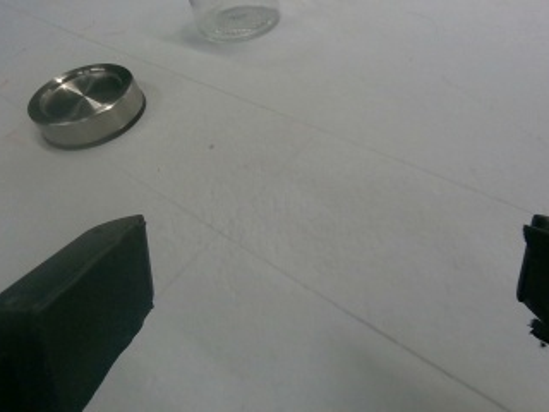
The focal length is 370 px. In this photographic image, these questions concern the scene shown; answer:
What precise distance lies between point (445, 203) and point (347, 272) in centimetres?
6.5

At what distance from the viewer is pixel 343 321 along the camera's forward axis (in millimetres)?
157

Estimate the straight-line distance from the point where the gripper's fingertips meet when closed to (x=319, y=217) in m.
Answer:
0.082

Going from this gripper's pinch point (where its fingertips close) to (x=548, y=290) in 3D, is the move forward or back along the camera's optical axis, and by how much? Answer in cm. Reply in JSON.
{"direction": "back", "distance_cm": 3.6}

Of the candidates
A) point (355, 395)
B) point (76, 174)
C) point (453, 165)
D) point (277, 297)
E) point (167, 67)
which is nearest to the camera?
point (355, 395)

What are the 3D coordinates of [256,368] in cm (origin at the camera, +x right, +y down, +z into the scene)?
(-0.7, 6.6, 15.1)

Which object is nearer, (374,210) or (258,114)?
(374,210)

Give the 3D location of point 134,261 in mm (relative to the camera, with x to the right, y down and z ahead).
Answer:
(-30, 12, 83)

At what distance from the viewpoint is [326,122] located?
0.781ft

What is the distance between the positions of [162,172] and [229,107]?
6.8cm

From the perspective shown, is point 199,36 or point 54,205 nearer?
point 54,205

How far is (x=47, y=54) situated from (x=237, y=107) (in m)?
0.212

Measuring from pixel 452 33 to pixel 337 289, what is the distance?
9.40 inches

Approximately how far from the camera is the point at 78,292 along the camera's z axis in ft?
0.218

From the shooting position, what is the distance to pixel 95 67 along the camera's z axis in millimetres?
282

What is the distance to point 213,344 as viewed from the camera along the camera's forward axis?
0.160m

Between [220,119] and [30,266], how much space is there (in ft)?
0.455

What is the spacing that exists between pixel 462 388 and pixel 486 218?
0.083 meters

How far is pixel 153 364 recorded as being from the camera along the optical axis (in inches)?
6.24

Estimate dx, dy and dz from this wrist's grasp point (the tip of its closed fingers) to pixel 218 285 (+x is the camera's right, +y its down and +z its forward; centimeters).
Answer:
(-4.2, 3.1, 6.5)

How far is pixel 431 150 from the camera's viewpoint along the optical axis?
0.211 meters

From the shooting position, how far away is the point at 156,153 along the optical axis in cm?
24.2

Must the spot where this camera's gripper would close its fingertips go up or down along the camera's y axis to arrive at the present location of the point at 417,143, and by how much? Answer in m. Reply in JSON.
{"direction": "up", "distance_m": 0.044}

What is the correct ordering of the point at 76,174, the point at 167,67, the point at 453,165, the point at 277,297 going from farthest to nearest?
1. the point at 167,67
2. the point at 76,174
3. the point at 453,165
4. the point at 277,297

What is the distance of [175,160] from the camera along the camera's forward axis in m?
0.236

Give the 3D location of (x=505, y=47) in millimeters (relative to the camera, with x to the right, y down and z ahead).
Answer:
(172, -119, 265)

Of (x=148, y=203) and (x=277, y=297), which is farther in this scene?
(x=148, y=203)
